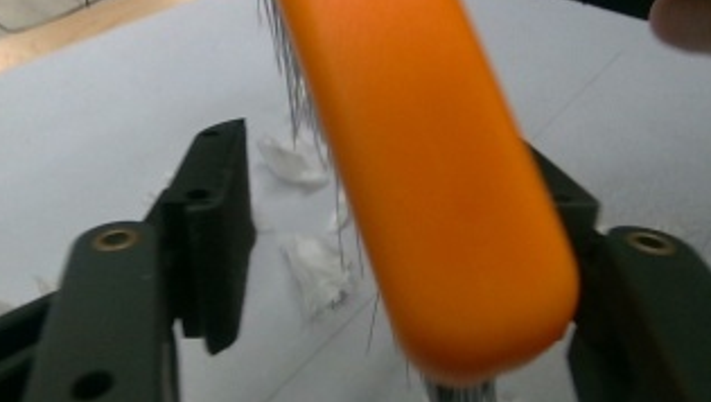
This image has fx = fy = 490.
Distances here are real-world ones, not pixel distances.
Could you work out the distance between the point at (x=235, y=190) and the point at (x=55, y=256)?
The distance is about 6.3 inches.

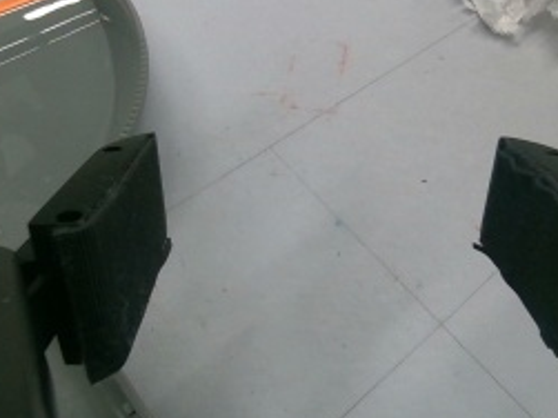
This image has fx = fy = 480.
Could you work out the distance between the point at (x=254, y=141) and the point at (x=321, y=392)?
The distance is about 3.9 inches.

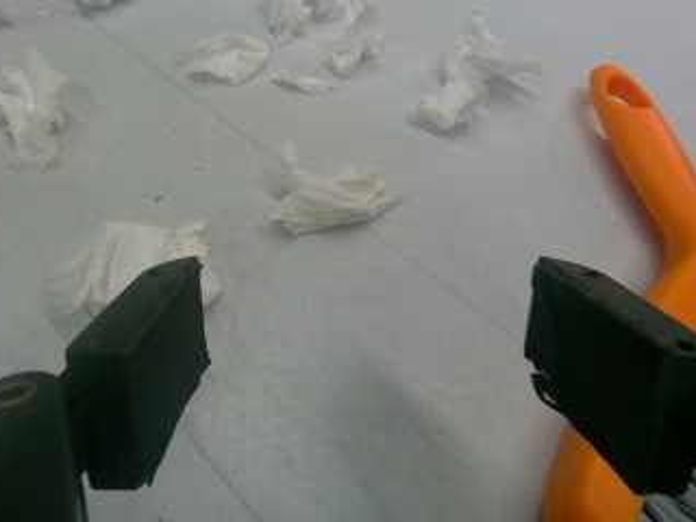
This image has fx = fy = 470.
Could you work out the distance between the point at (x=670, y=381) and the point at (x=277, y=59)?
The distance is about 8.6 inches.

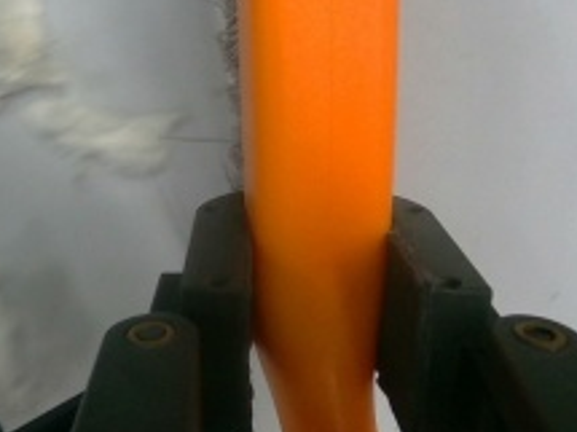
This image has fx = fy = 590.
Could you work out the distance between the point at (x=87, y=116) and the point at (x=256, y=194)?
The distance is about 3.8 inches.

